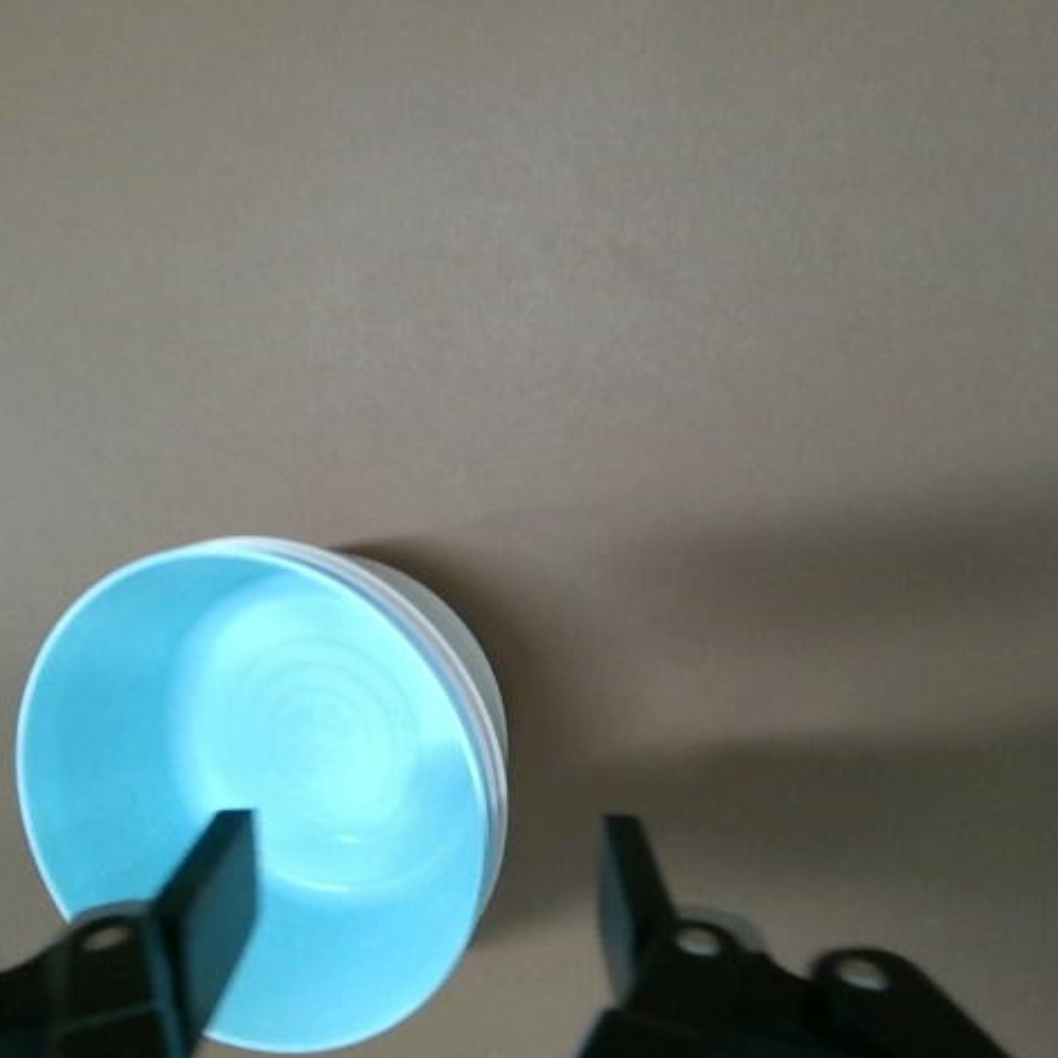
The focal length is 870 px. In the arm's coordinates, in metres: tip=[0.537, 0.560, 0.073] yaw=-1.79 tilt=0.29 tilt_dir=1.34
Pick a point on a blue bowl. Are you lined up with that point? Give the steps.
Blue bowl: at (284, 679)
Spot straight below the gripper: (492, 772)
Gap right in the image: about -0.063 m
Gap up in the image: about 0.014 m
Image right, in the arm's axes = (cos(yaw), sin(yaw)) = (cos(-1.79), sin(-1.79)) = (-0.217, -0.976)
Image up, in the arm's axes = (-sin(yaw), cos(yaw)) = (0.976, -0.217)
Move = gap right * image right + gap up * image up = -0.063 * (-0.217, -0.976) + 0.014 * (0.976, -0.217) = (0.027, 0.058) m
Target = tip + move = (0.537, 0.560) + (0.027, 0.058) = (0.564, 0.618) m
Distance to move = sqrt(0.027^2 + 0.058^2) = 0.064 m
Lined up (within 0.02 m)? 0.064 >= 0.02, so no
